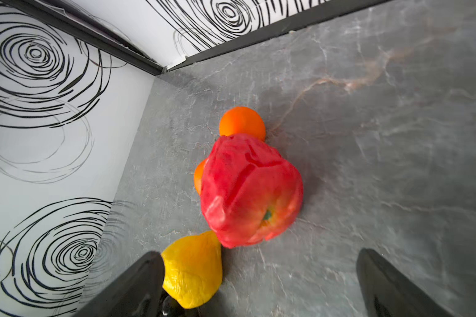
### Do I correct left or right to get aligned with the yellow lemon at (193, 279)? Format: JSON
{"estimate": "left"}

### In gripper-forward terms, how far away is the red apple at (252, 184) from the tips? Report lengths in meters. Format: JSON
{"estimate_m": 0.035}

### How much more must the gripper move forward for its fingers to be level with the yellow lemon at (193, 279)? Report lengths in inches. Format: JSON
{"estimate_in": 1.5}

